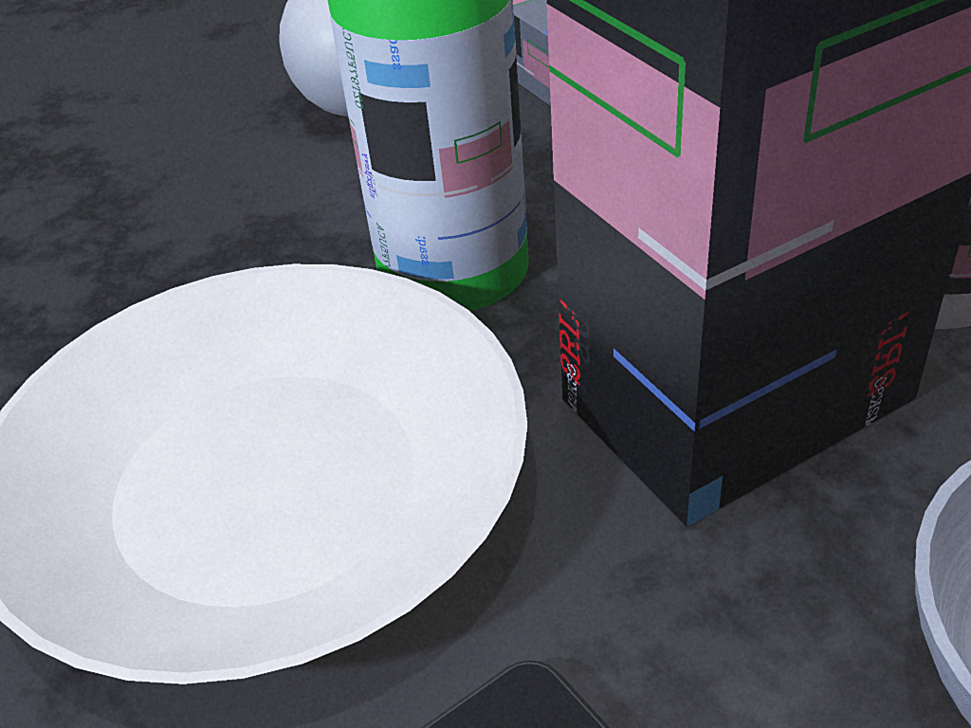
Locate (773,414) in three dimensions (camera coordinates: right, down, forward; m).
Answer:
(0.080, 0.014, 0.296)

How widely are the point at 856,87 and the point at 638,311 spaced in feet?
0.25

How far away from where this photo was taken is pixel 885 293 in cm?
29.1

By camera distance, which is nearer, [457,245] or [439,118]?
[439,118]

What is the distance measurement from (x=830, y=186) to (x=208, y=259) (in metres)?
0.26

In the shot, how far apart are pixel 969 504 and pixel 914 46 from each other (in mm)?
113

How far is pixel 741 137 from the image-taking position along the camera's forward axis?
0.737ft

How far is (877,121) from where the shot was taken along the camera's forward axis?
9.68 inches

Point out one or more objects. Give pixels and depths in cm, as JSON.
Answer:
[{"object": "plate", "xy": [251, 472], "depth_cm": 33.1}]

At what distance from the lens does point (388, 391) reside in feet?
1.15

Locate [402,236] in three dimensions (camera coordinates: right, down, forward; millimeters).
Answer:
(-28, -44, 368)

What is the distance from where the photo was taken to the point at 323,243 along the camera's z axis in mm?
425

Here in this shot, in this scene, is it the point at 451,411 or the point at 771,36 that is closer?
the point at 771,36

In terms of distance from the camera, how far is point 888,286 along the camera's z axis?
0.950 ft

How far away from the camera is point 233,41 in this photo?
566mm

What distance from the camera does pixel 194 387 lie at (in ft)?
1.18

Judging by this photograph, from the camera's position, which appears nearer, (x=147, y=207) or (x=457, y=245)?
(x=457, y=245)

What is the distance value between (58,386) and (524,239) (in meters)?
0.17
